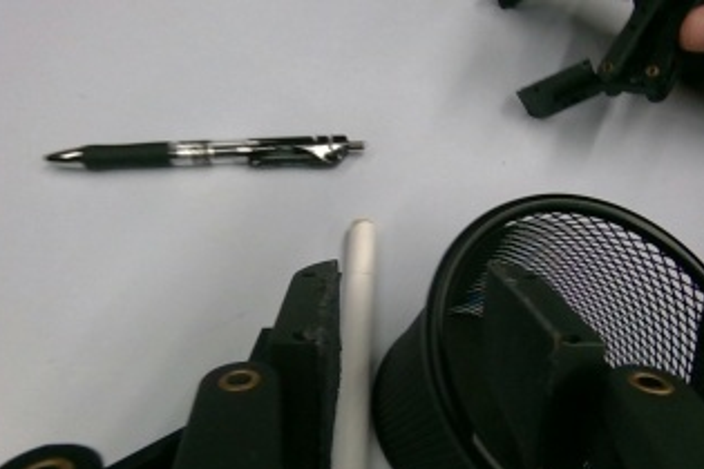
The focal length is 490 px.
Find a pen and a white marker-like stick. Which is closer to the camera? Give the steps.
Pen: pixel (316, 150), depth: about 24.4 cm
White marker-like stick: pixel (352, 423), depth: about 19.1 cm
Compare the depths: 19.1 < 24.4
Answer: white marker-like stick
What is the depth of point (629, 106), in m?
0.30
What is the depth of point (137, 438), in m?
0.19
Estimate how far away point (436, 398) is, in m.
0.11
